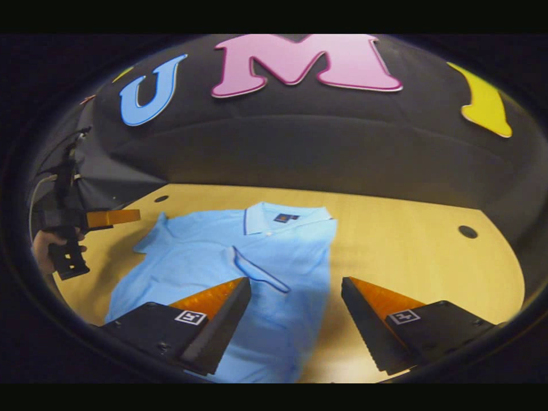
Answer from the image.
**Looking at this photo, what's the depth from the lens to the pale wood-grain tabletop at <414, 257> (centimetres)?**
~20.4 centimetres

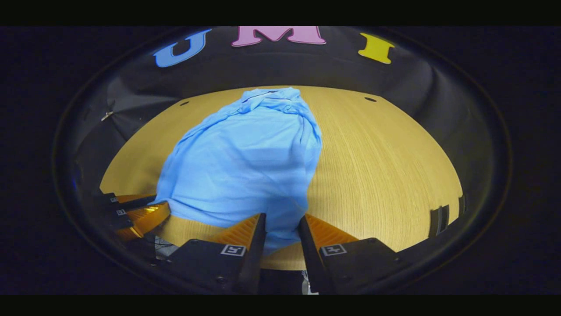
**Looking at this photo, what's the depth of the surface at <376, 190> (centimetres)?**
~15.8 centimetres

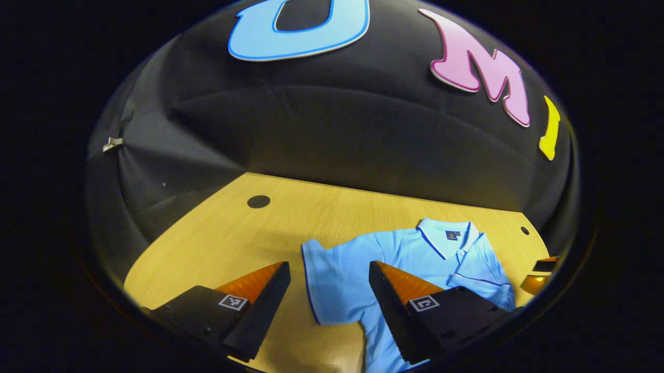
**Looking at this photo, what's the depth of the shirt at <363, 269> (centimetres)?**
~21.9 centimetres

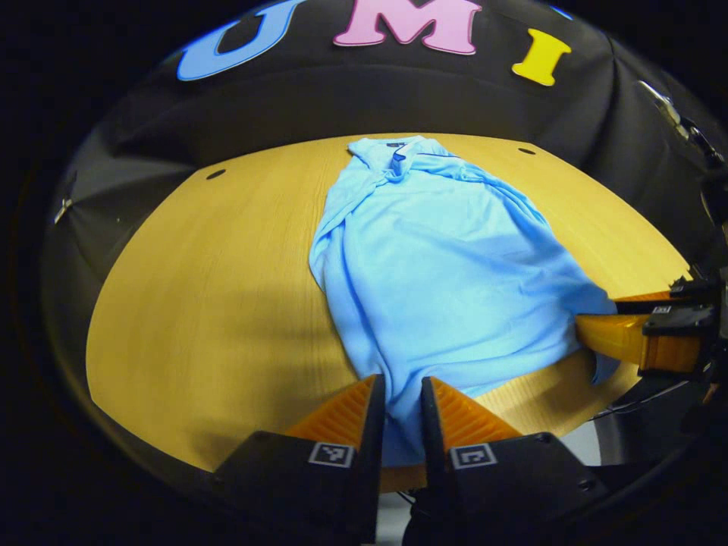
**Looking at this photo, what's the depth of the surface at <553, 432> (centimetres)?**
~9.0 centimetres

